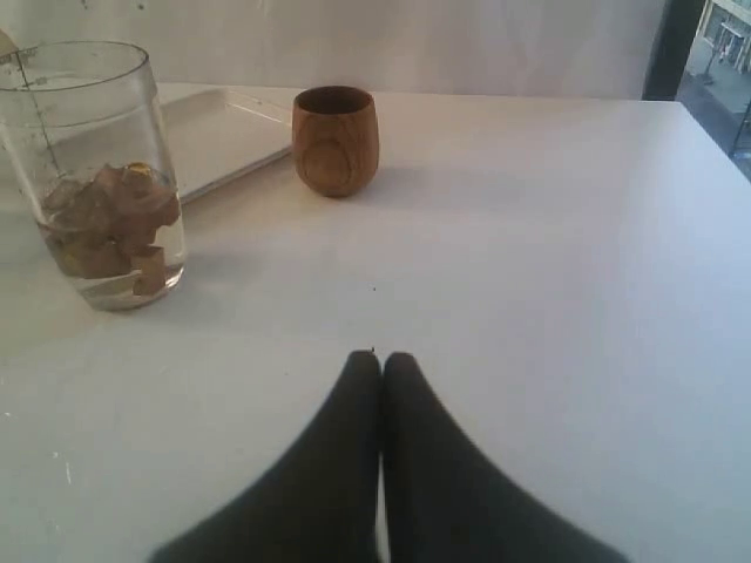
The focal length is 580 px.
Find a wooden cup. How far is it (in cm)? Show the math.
Pixel: (337, 141)
Edge pixels: (293, 144), (378, 140)
Span in the image = sqrt((378 - 293)^2 + (144 - 140)^2) = 85 px
Actual span: about 7.2 cm
Depth = focal length * actual span / span in the image = 580 * 7.2 / 85 = 49.1 cm
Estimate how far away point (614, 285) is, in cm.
39.7
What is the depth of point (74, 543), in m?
0.255
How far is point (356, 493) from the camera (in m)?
0.069
